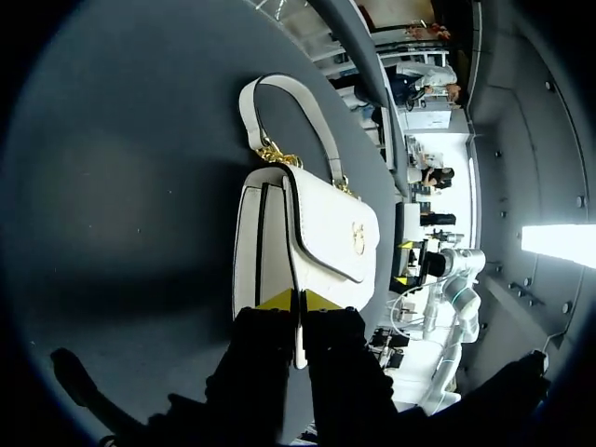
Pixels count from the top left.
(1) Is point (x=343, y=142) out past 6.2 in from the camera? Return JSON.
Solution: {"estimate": true}
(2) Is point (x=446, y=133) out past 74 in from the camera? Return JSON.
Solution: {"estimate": true}
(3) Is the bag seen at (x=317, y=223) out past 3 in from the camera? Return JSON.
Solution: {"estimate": true}
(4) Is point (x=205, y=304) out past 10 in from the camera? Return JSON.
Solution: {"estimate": false}
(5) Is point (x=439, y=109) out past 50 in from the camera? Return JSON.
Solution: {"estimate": true}
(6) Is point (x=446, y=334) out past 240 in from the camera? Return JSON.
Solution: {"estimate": false}
